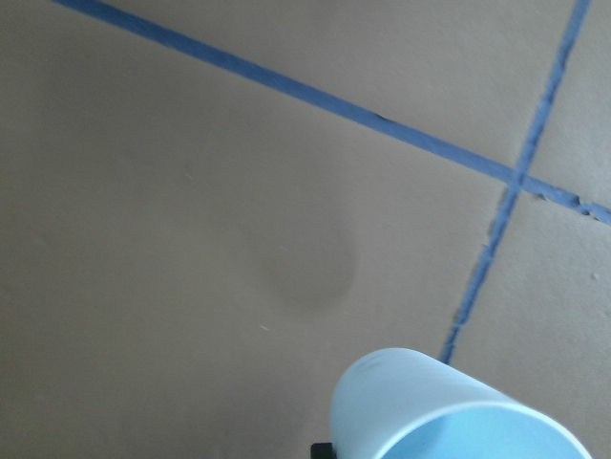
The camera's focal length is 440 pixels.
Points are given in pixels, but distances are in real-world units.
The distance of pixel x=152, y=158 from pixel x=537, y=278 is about 0.26 m.
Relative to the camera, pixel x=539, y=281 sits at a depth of 0.30 m.
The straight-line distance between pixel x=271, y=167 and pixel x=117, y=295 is 0.12 m.
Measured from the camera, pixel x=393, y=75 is 0.27 m away.
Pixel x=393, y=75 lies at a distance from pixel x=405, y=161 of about 0.05 m.
